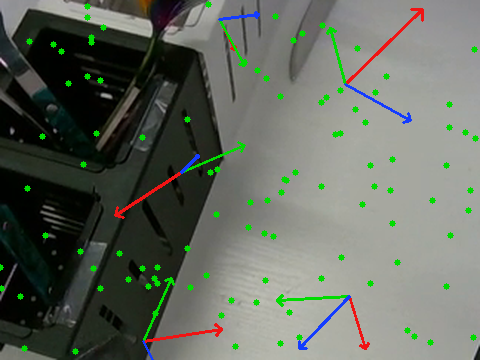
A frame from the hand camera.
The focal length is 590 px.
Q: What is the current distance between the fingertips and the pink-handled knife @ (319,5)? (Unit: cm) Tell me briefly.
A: About 43.2 centimetres.
